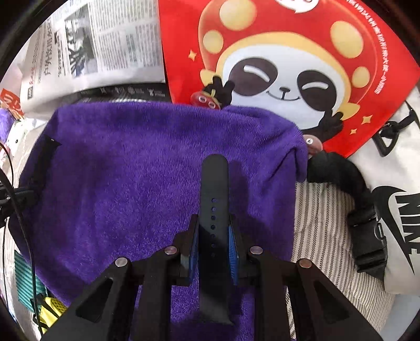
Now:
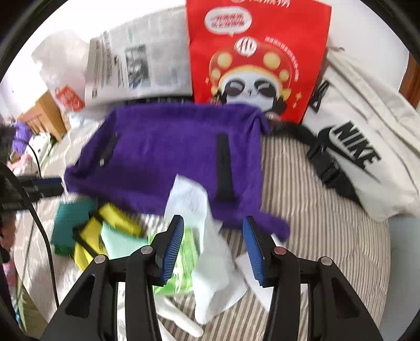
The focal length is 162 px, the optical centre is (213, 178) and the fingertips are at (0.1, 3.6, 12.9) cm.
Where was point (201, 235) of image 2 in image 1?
out of view
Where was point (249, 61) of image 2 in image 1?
[298, 27]
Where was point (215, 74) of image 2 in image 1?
[210, 42]
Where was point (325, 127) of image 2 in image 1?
[387, 184]
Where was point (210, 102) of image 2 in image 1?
[197, 101]
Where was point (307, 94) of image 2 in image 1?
[380, 120]
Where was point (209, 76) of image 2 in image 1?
[197, 46]
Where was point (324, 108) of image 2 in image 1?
[397, 155]
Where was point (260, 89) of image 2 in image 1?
[306, 90]
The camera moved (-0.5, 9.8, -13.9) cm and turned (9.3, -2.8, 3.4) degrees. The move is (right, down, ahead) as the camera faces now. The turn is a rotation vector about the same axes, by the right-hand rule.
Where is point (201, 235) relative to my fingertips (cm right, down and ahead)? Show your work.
Match in image 1: out of view, so can't triangulate
Depth ≈ 13.8 cm
Right of the camera ≈ -1.1 cm
Down from the camera ≈ 5.1 cm
Offset = (right, down, depth) − fingertips = (-1.1, 5.1, 13.8) − (0.1, 3.6, 12.9) = (-1.2, 1.5, 0.9) cm
Between the fingers? maybe
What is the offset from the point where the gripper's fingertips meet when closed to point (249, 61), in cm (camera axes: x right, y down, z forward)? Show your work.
Match in image 1: (298, 27)
Lens distortion: too large to triangulate
Depth ≈ 21.2 cm
Right of the camera ≈ 6.0 cm
Down from the camera ≈ -19.4 cm
Offset = (right, down, depth) − fingertips = (6.0, -19.4, 21.2) − (0.1, 3.6, 12.9) = (5.9, -23.0, 8.3) cm
Between the fingers? no
